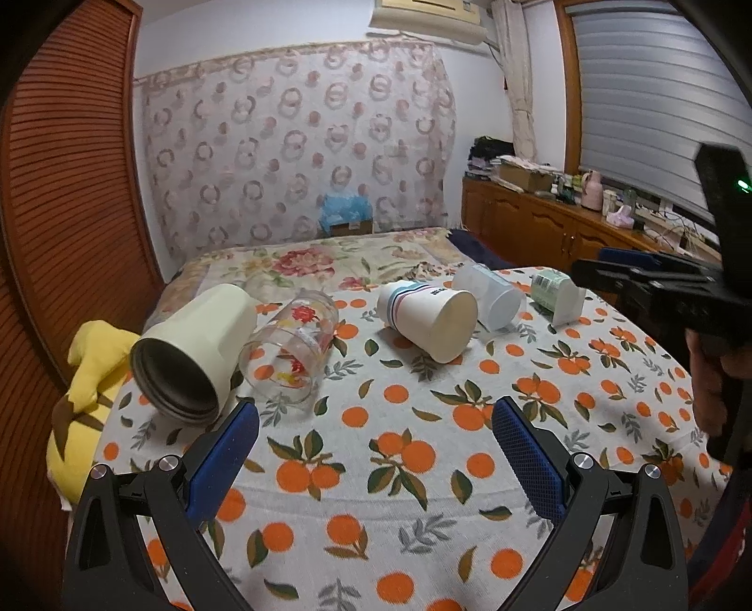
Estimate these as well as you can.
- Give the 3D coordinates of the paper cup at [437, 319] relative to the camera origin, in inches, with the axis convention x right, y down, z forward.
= (2.0, 0.0, 9.3)
